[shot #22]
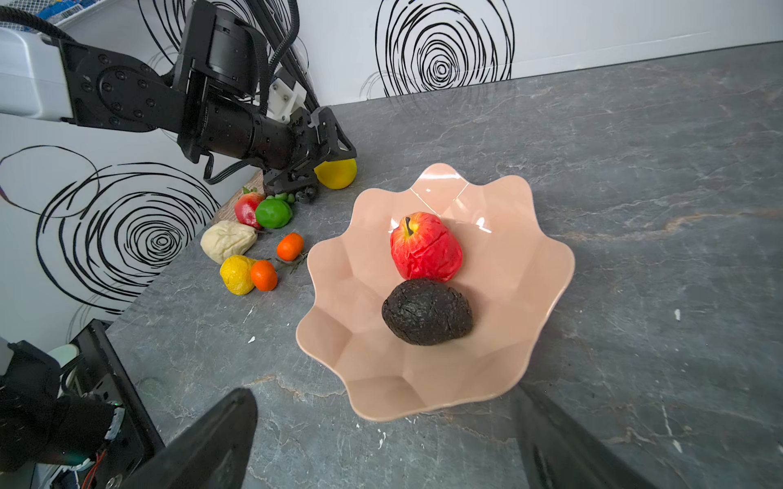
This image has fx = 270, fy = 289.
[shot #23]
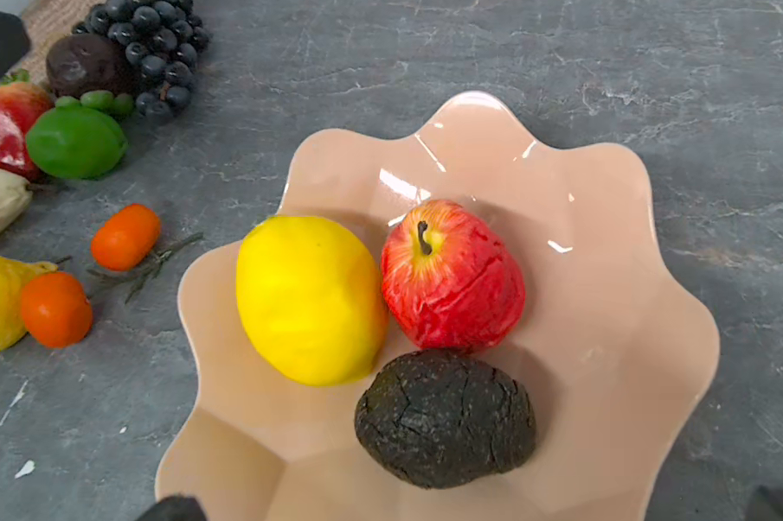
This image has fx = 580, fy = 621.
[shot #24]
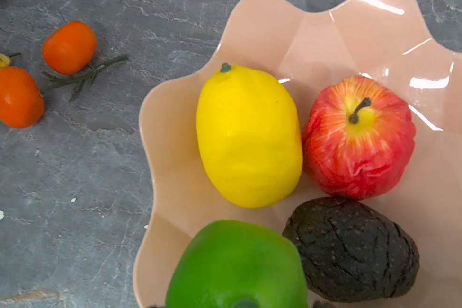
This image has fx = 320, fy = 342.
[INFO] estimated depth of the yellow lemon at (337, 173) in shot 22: 47.3 centimetres.
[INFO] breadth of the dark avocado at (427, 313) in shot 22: 7.6 centimetres.
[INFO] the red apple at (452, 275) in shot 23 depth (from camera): 26.9 centimetres.
